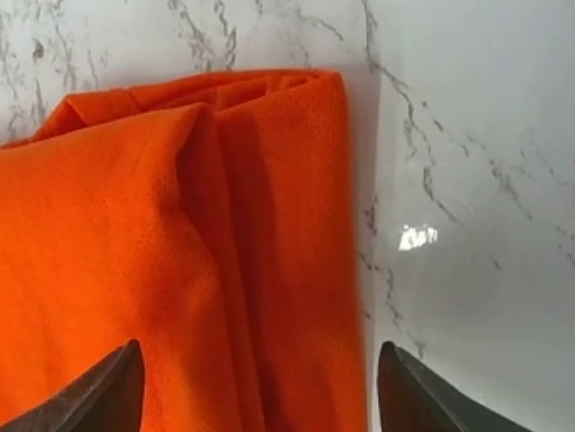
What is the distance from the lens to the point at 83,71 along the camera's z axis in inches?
8.05

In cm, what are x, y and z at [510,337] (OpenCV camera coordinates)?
(5.0, 2.7, 14.6)

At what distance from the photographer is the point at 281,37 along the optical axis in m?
0.167

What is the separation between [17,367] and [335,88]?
0.134 meters

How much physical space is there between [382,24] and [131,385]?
9.7 centimetres

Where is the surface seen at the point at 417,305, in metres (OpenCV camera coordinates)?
(0.031, 0.021, 0.156)

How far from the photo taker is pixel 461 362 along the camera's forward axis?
15.2 centimetres

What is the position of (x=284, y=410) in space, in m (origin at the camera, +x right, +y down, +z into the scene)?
(-0.001, 0.050, 0.164)

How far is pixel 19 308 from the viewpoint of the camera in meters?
0.195

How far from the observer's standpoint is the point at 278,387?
0.537 feet

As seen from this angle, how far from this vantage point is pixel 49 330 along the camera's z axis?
0.618ft

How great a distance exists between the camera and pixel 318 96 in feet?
0.510

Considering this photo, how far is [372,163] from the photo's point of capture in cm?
15.8

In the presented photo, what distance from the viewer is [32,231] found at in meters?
0.177

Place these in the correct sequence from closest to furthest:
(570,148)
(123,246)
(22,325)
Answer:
(570,148)
(123,246)
(22,325)

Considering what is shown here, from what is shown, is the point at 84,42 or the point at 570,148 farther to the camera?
the point at 84,42

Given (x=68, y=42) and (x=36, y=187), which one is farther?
(x=68, y=42)

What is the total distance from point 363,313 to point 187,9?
9.4 cm

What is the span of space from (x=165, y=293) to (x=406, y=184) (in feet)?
0.202

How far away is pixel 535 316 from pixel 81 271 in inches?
4.39

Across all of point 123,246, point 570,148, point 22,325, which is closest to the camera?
point 570,148

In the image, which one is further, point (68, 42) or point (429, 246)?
point (68, 42)

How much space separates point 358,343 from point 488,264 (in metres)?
0.036
